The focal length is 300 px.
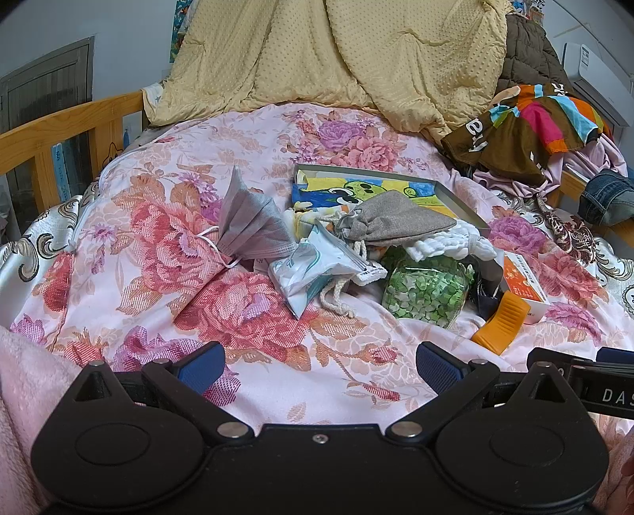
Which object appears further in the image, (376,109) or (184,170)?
(376,109)

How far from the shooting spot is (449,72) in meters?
0.792

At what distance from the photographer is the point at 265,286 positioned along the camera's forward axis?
307mm

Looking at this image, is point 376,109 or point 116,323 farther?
point 376,109

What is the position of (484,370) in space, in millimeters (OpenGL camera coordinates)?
(55, -33, -85)

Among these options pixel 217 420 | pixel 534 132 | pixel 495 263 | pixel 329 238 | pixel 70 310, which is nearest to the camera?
pixel 217 420

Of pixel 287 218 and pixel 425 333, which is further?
pixel 287 218

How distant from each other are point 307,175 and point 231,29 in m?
0.797

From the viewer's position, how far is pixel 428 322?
333 mm

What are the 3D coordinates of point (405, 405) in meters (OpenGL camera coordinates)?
(0.062, -0.097, -0.195)

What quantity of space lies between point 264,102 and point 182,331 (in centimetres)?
76.4

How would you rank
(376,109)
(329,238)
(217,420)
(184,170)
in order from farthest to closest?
(376,109) > (184,170) > (329,238) > (217,420)

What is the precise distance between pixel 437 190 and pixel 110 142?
30.71 inches

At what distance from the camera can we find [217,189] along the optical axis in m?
0.405

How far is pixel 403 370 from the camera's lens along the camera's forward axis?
264 millimetres

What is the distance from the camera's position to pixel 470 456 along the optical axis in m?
0.047

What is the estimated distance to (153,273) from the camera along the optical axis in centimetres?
25.4

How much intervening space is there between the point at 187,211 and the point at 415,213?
10.78 inches

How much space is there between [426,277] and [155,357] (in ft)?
0.930

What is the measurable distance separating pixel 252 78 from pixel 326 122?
0.988 feet

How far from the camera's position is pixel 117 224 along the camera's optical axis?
0.815 feet

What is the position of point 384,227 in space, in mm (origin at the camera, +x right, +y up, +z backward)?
(68, 49, -312)

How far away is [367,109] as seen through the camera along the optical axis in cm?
80.7
